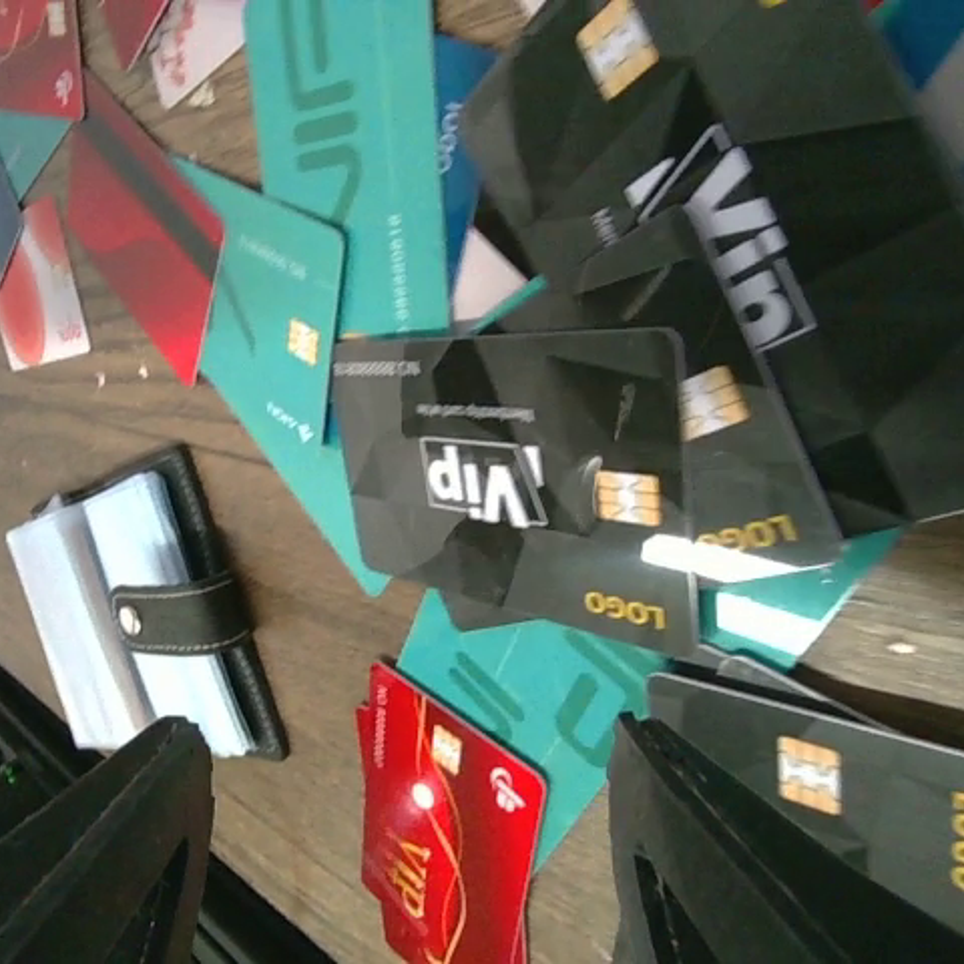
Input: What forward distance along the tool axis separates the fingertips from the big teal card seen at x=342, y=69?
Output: 10.0 centimetres
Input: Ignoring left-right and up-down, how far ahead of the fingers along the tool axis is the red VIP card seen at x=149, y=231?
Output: 15.7 centimetres
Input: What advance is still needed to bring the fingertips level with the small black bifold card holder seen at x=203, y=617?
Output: 11.5 centimetres
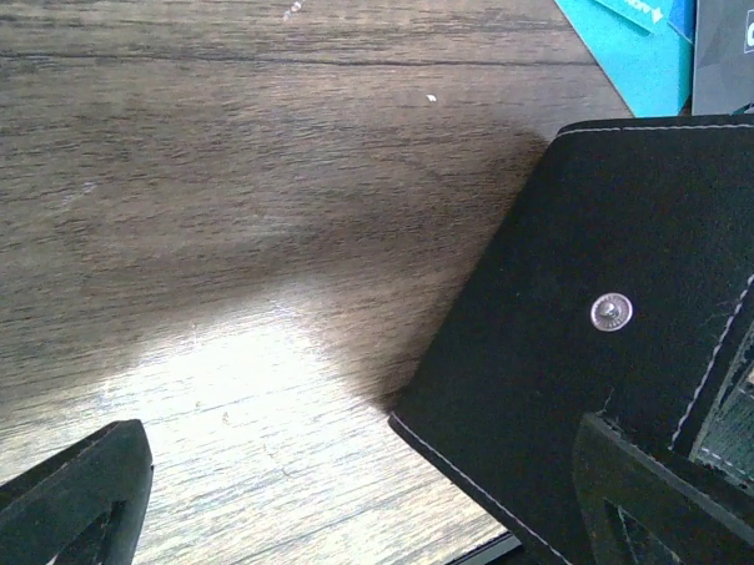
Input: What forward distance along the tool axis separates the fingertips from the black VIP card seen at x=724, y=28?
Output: 12.7 centimetres
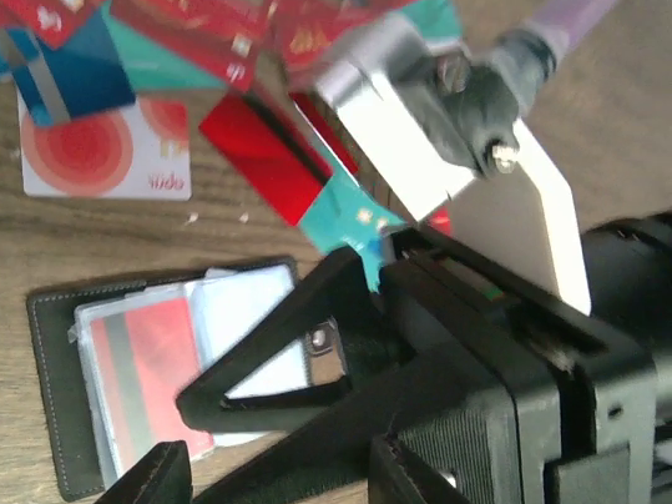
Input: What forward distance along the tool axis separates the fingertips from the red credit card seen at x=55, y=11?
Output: 20.2 centimetres
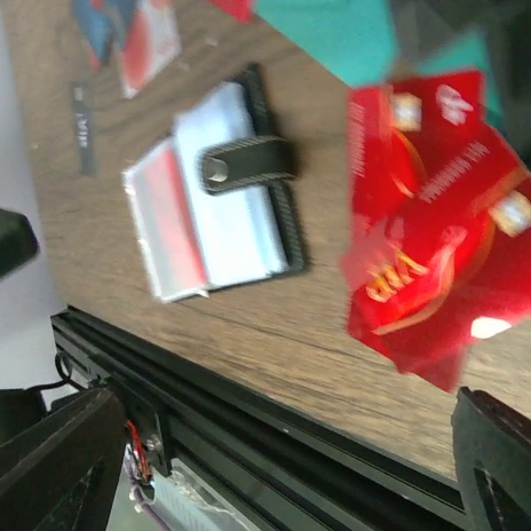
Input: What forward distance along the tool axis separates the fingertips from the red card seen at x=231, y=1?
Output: 17.8 centimetres
